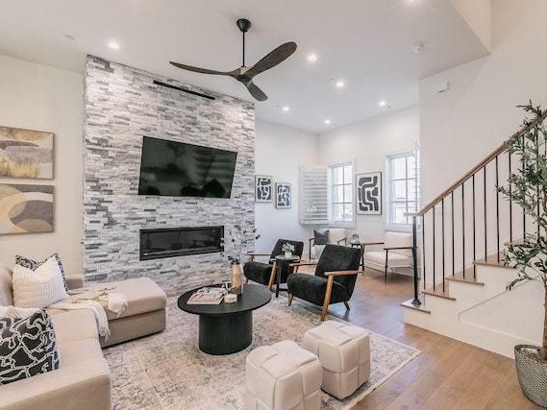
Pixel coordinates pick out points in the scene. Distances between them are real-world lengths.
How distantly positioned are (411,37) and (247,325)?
3.87m

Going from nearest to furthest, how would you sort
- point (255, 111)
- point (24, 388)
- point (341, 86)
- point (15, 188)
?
1. point (24, 388)
2. point (15, 188)
3. point (341, 86)
4. point (255, 111)

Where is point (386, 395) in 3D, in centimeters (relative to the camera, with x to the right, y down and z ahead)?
(87, 145, 205)

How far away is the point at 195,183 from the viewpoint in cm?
486

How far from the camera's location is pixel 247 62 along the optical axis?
13.2 ft

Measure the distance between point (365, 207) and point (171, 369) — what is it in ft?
17.5

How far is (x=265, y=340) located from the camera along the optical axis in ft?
9.60

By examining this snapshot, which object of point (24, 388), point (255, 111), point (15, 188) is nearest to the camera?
point (24, 388)

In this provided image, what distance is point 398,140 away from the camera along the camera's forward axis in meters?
5.91

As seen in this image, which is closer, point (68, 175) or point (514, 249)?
point (514, 249)

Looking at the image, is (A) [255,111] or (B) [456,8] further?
(A) [255,111]

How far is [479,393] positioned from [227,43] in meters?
4.43

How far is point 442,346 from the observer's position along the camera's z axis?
272cm

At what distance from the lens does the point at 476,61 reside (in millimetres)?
3726

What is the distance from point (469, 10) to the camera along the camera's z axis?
310cm

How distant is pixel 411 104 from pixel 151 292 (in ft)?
18.8

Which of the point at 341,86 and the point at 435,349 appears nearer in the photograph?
the point at 435,349

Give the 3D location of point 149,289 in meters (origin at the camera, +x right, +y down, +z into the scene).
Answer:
(-1.41, 0.97, 3.22)

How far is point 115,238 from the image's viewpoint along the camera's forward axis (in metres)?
4.11

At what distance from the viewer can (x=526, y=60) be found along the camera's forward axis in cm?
332

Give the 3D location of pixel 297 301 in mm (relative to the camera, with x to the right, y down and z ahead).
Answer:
(368, 1458, 4116)

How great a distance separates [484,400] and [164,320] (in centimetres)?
303

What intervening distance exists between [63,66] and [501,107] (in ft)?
20.4
